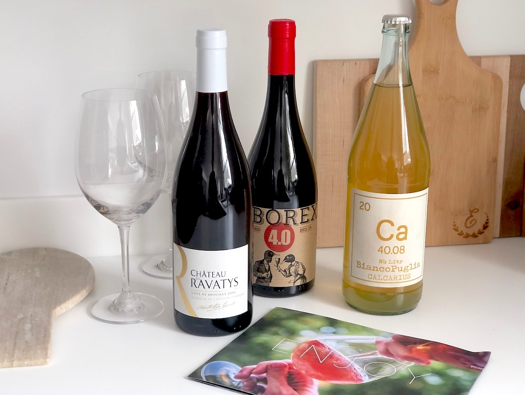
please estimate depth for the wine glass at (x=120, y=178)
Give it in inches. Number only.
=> 35.0
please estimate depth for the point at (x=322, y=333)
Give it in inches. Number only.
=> 35.6
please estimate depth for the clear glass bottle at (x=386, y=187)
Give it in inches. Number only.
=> 37.4
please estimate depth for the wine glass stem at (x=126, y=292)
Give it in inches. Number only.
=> 38.0
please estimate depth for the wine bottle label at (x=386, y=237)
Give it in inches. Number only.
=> 36.6
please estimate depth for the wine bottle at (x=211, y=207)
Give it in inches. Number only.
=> 35.0
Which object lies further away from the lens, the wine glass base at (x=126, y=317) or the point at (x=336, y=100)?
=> point at (x=336, y=100)
